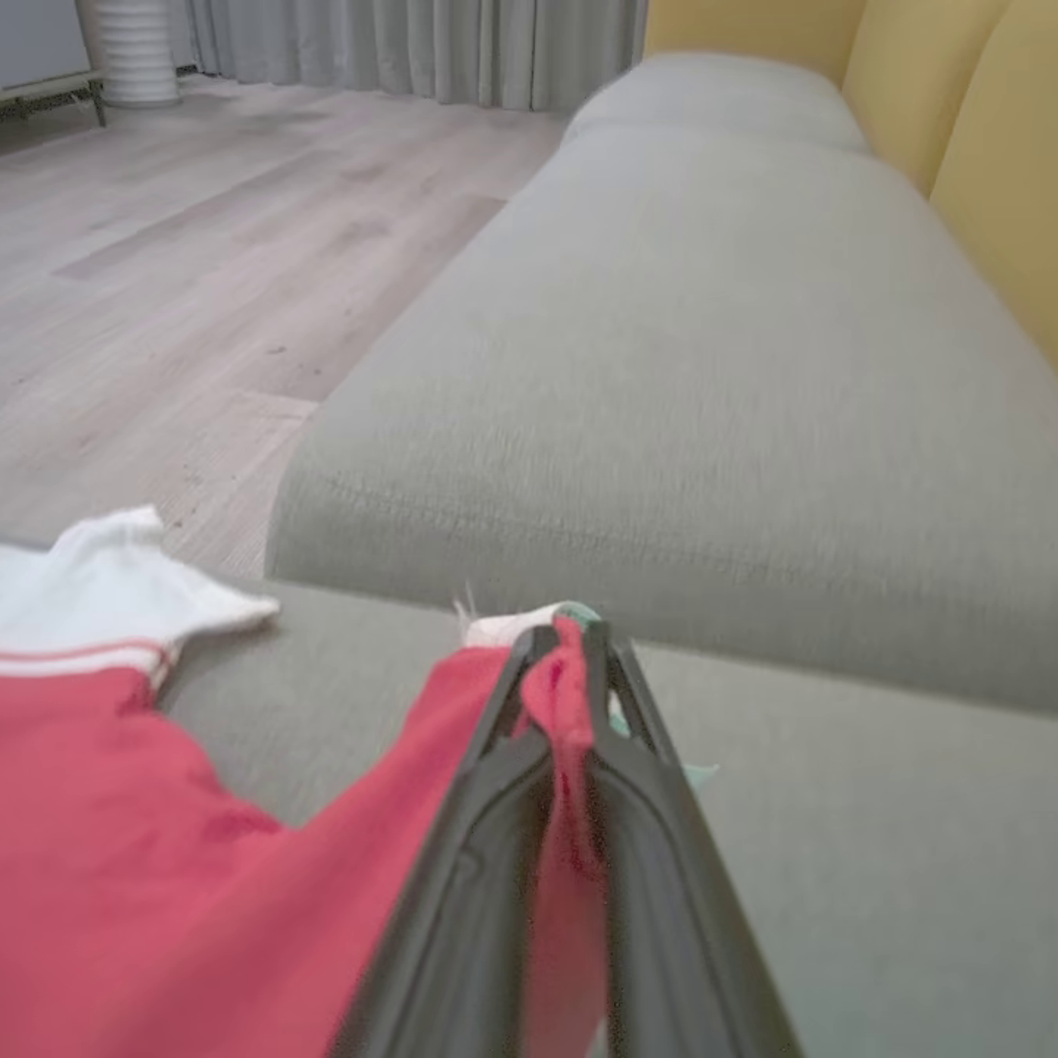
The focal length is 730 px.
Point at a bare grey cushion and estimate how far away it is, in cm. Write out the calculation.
Location: (667, 93)
Opposite edges: (596, 92), (846, 106)
Span in pixels = √((846 - 596)² + (106 - 92)²) = 250 px
Real span ≈ 53.8 cm
Depth = focal length · real span / span in pixels = 730 · 53.8 / 250 = 157.1 cm
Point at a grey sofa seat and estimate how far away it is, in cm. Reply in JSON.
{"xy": [707, 416], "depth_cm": 44.7}
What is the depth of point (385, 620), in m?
0.29
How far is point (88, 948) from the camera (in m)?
0.17
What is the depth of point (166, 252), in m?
1.53
